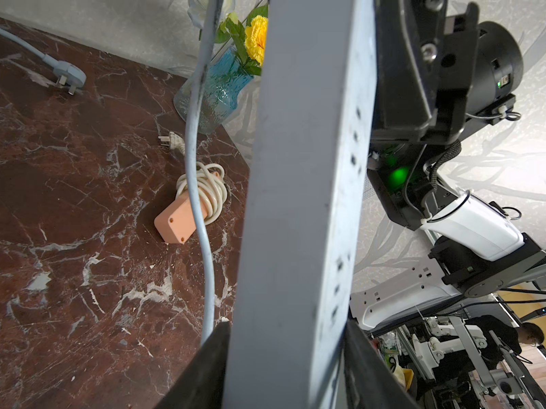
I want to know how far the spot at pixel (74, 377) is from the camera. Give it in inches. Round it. Approx. 10 inches
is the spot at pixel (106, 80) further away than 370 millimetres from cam Yep
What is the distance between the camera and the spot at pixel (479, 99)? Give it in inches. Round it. Approx. 6 inches
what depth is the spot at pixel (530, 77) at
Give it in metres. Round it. Approx. 0.54 metres
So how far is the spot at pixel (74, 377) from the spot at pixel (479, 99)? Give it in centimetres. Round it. Approx. 44 centimetres
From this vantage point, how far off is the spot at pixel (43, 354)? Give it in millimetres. Approx. 238 millimetres
